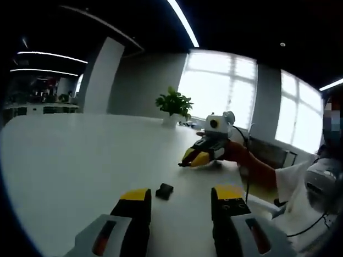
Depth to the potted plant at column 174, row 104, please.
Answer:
about 104.6 centimeters
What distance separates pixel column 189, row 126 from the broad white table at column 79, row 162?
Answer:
about 136.7 centimeters
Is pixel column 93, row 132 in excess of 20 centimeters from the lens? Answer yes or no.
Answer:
yes
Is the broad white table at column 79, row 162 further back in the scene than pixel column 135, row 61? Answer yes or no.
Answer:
no
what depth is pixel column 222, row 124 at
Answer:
about 28.4 centimeters
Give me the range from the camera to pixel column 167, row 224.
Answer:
about 9.0 centimeters
